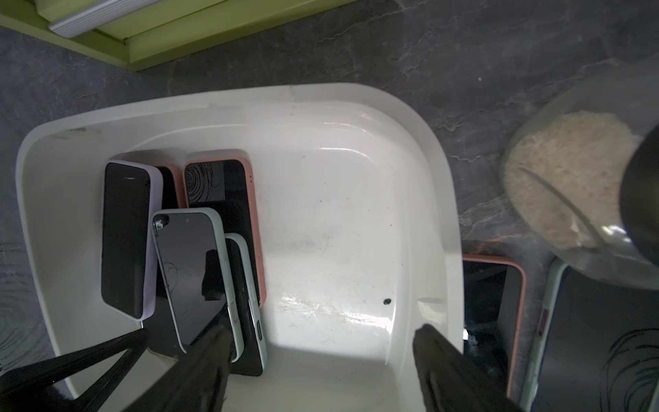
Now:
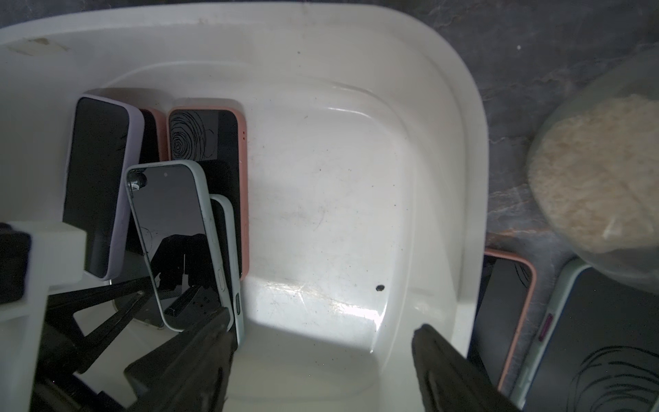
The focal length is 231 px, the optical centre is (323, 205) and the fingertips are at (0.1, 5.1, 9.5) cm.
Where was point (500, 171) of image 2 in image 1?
[480, 185]
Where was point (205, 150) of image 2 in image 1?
[216, 193]
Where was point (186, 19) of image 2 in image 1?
[199, 105]
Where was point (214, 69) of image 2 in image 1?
[221, 129]
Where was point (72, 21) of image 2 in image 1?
[107, 113]
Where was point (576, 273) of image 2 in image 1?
[561, 270]
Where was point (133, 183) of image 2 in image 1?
[157, 222]
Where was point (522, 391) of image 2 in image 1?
[531, 385]
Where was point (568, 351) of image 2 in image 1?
[580, 344]
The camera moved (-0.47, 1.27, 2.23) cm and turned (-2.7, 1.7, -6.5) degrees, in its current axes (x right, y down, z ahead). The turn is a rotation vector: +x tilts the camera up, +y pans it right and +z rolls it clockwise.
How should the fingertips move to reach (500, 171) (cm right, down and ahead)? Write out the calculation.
Same point in image 1: (480, 185)
Lens distortion: small
With the camera's turn undone = (480, 185) rotated by (2.7, -1.7, 6.5) degrees = (473, 192)
Parallax in x = 473 − 500 = -27 px
Pixels from centre = 473 − 323 = 150 px
Depth = (focal length × move right − pixels from centre × move ahead) ÷ parallax = (231 × (-0.47) − 150 × 2.23) ÷ (-27) = (-108.57 − 334.5) ÷ (-27) = -443.07 ÷ (-27) = 16.4 cm
Right of the camera ≈ 12.7 cm
Down from the camera ≈ -2.3 cm
Offset = (right, down, depth) − fingertips = (12.7, -2.3, 16.4) − (0.1, 5.1, 9.5) = (12.6, -7.4, 6.9) cm
Between the fingers? no
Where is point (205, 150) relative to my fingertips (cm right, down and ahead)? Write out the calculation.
Same point in image 1: (216, 193)
Lens distortion: small, but non-square pixels can throw off triangulation
Estimated depth ≈ 20.1 cm
Right of the camera ≈ -10.3 cm
Down from the camera ≈ -4.5 cm
Offset = (right, down, depth) − fingertips = (-10.3, -4.5, 20.1) − (0.1, 5.1, 9.5) = (-10.4, -9.6, 10.6) cm
Between the fingers? no
